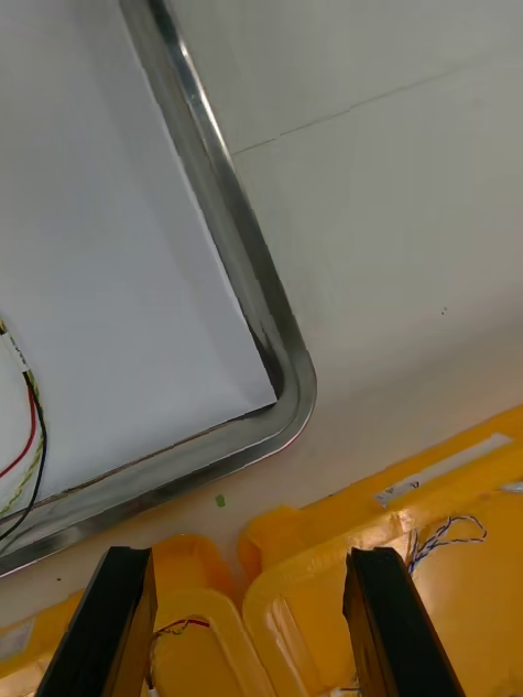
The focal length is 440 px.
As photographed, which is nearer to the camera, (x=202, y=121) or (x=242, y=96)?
(x=202, y=121)

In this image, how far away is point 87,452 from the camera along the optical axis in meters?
0.254

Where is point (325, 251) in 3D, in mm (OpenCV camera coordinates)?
(39, -59, 268)

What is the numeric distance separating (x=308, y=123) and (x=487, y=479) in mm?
224

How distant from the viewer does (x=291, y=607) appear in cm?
29.2

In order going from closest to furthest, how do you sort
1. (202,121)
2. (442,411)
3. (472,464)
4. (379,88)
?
(202,121) < (472,464) < (379,88) < (442,411)

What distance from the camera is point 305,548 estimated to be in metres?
0.218

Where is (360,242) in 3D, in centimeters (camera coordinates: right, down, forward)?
(6.2, -6.6, 27.2)

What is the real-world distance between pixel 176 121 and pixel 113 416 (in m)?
0.171

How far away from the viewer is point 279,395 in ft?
0.862

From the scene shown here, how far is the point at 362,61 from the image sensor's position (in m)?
0.258

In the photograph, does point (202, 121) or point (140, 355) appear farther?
point (140, 355)

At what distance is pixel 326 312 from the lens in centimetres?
27.4

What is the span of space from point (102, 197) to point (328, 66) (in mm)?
153

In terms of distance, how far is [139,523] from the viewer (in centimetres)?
26.9

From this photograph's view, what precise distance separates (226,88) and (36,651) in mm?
313

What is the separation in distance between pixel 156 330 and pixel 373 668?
0.672ft

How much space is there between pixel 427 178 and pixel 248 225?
128mm

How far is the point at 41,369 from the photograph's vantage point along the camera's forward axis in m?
0.244

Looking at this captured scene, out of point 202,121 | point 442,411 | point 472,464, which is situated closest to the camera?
point 202,121

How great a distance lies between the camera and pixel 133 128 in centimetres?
23.8

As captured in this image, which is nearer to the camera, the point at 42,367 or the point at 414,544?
the point at 42,367

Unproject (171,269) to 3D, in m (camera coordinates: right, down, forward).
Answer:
(-0.052, -0.046, 0.251)
